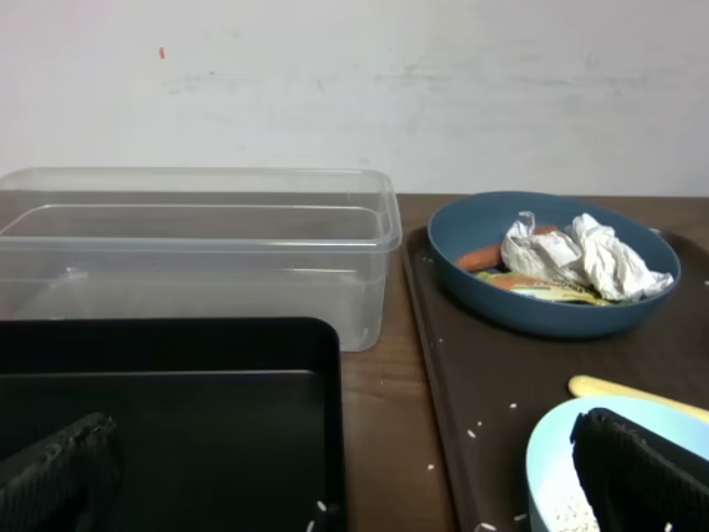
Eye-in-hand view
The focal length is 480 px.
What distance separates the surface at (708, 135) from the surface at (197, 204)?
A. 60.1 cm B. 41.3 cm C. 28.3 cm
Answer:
A.
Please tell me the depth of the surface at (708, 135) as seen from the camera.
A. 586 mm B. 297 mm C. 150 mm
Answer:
A.
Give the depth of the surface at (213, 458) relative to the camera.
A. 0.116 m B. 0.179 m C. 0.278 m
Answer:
C.
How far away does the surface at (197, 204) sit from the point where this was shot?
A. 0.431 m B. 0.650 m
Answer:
A.
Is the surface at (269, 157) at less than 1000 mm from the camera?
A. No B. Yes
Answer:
B.
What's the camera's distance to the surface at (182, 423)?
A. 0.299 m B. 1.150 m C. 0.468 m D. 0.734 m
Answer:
A.
